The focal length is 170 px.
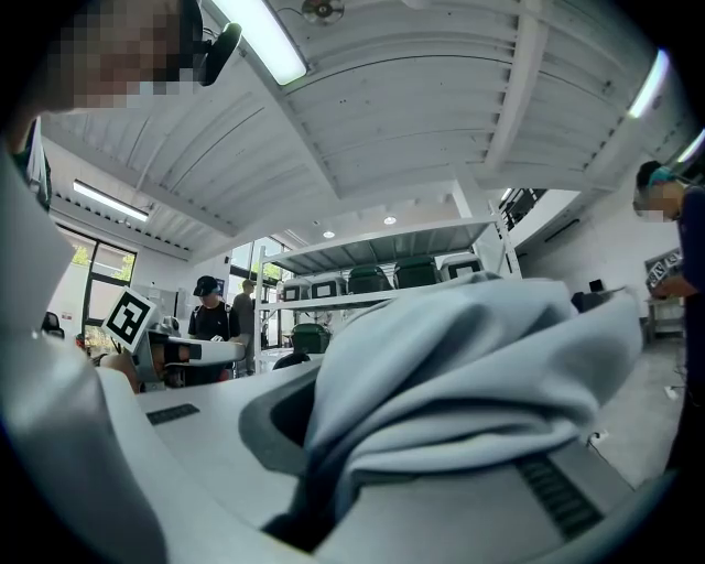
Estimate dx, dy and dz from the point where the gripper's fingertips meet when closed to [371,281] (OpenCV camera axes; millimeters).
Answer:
(144, -31, 1141)

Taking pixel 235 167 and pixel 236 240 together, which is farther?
pixel 236 240

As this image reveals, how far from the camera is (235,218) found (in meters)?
2.31

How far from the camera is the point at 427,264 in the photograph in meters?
1.09

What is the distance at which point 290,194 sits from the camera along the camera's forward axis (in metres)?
2.00

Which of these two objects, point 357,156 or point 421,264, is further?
point 357,156

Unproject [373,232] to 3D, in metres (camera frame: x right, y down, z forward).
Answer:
(0.143, -0.320, 1.142)

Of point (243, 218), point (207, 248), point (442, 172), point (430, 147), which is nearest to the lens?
point (430, 147)

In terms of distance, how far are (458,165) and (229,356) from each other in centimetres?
238.2

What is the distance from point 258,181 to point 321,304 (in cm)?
173.3

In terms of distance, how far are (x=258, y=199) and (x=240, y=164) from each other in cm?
63.5

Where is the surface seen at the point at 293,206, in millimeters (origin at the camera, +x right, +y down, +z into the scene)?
(-842, -1011, 2159)

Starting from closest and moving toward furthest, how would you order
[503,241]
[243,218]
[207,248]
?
1. [503,241]
2. [243,218]
3. [207,248]

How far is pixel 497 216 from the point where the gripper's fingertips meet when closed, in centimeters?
136.6

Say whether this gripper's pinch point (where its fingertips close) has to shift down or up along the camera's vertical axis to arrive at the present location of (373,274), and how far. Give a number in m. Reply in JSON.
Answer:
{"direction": "up", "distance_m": 0.081}

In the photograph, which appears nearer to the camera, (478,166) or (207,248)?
(478,166)

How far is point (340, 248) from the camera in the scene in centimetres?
132.2

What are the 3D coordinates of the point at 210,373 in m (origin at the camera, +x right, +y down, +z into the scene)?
(-0.189, 0.126, 0.162)

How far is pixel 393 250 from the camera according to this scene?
1.45 m

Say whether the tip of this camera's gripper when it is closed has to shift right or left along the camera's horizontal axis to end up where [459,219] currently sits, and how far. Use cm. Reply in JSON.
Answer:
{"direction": "right", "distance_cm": 72.5}

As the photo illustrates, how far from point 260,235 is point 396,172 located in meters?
2.14

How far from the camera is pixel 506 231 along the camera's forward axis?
869 mm

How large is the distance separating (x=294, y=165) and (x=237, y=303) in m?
2.23

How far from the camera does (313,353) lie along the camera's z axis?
50.08 inches

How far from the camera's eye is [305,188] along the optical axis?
6.400 ft

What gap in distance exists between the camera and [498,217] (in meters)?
0.90

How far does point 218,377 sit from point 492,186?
2582 mm
